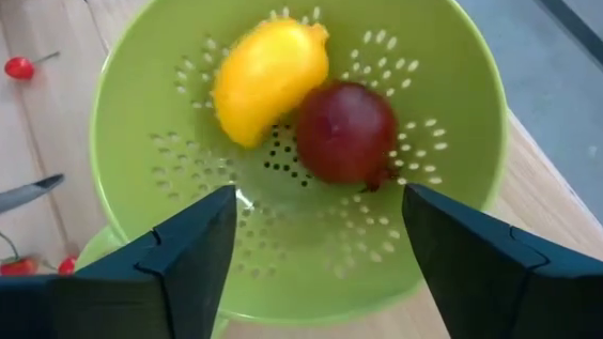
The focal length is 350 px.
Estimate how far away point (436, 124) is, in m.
0.151
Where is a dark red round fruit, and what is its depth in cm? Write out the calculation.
Pixel: (345, 133)
Edge pixels: (295, 132), (396, 138)
Size in the image = sqrt((396 - 295)**2 + (138 - 132)**2) = 101 px
True size ~ 4.5 cm
Distance from the camera = focal length * true size / size in the image = 350 * 4.5 / 101 = 15.6 cm
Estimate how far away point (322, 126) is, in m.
0.147
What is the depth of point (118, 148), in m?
0.133
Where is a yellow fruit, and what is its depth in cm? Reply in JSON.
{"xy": [266, 75], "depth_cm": 15.8}
